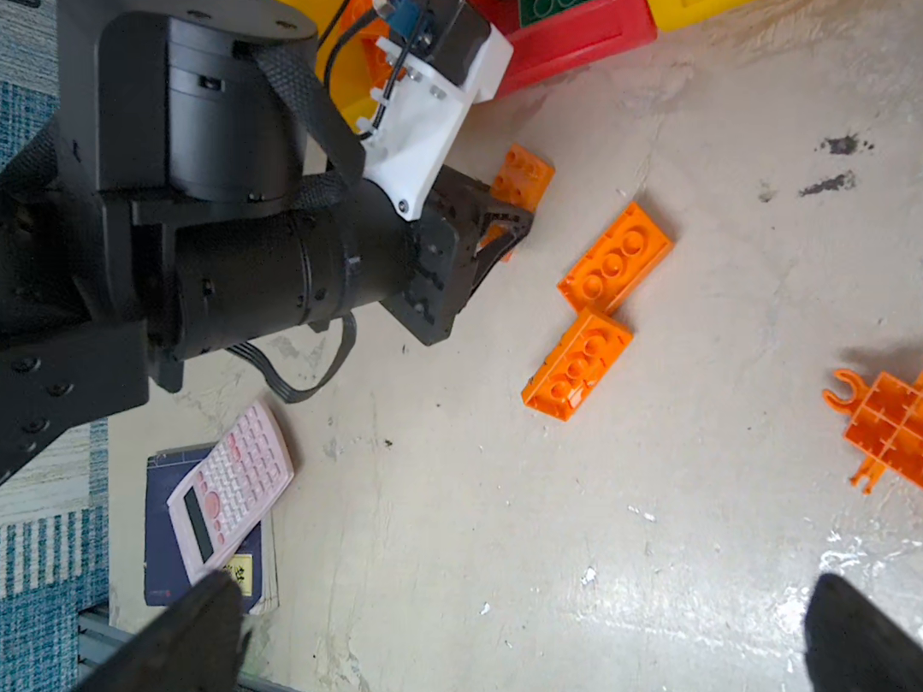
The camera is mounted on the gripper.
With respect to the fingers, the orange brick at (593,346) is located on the right.
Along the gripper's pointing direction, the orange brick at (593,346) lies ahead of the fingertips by 210mm.
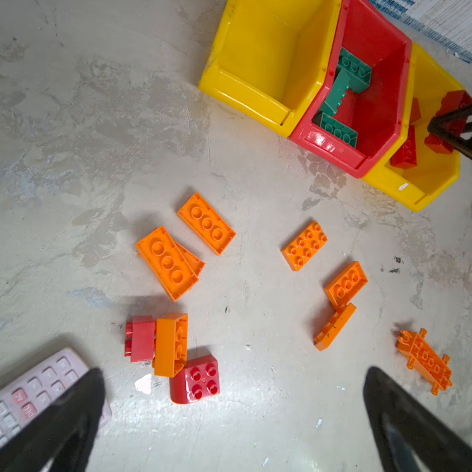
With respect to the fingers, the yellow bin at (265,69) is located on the right.
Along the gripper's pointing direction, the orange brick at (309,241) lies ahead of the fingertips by 237mm.
